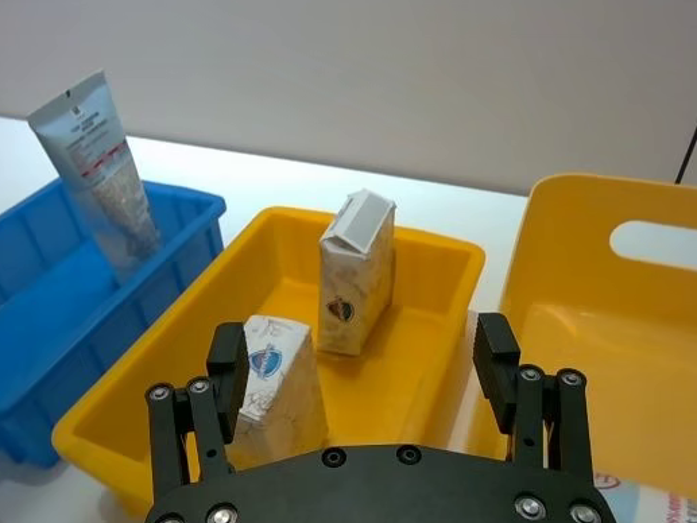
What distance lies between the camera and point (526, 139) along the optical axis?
522 millimetres

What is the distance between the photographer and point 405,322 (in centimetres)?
41.3

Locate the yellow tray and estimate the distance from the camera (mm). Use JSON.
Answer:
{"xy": [433, 290], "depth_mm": 404}

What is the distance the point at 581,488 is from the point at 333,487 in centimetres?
5.2

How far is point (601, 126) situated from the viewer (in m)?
0.49

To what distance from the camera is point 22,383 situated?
29.2cm

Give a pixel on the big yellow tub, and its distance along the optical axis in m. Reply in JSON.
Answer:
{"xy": [560, 270], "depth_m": 0.402}

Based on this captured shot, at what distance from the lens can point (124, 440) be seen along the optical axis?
12.00 inches

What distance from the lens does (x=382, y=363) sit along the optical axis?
382 mm

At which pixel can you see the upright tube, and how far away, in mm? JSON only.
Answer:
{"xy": [96, 163], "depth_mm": 352}

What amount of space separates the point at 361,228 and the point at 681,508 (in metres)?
0.22

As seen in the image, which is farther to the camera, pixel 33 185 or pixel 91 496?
pixel 33 185

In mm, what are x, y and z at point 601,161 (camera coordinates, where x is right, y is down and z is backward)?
(241, -95, -509)

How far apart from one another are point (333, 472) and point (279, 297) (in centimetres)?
33.6

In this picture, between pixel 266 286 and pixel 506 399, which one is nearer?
pixel 506 399

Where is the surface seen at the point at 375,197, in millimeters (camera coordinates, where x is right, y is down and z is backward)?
(18, -43, -357)

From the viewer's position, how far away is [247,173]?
61.3cm

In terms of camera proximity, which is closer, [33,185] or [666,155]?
[666,155]

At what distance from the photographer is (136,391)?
30.8 centimetres

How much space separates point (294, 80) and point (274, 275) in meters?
0.24
